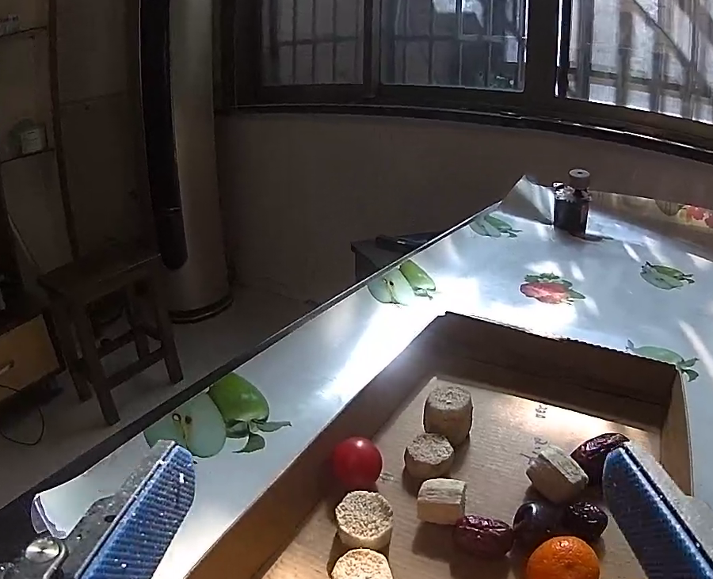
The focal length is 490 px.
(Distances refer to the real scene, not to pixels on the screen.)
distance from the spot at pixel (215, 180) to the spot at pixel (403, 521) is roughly 1922 millimeters
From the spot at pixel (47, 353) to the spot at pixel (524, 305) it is 1575 millimeters.
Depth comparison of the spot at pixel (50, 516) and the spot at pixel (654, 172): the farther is the spot at pixel (654, 172).
